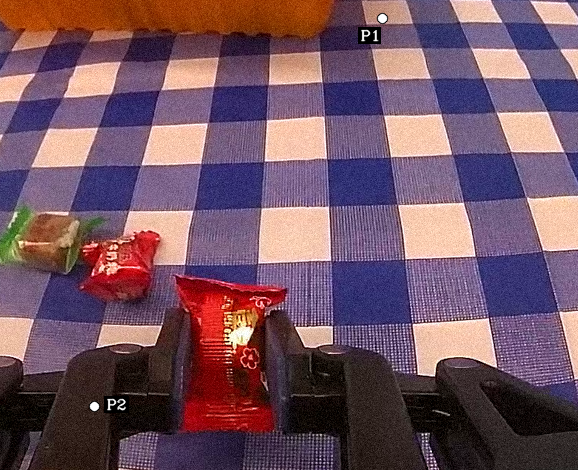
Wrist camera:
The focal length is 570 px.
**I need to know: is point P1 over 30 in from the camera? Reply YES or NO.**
NO

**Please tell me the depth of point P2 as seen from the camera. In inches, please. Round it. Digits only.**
3

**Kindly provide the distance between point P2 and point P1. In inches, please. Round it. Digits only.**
12

